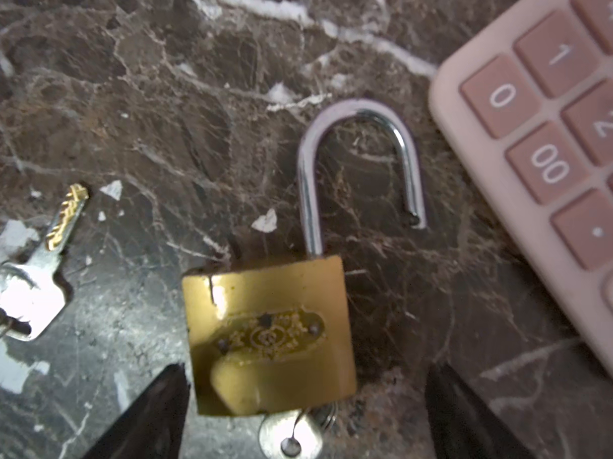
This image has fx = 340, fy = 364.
Q1. To give the thin key located at 29,300 more sideways clearance from the brass padlock located at 271,349, which way should the thin key located at 29,300 be slid in the image, right or left?
A1. Left.

Q2. After rotating this photo by 180 degrees, is the thin key located at 29,300 to the right or left of the brass padlock located at 271,349?
A2. Right.

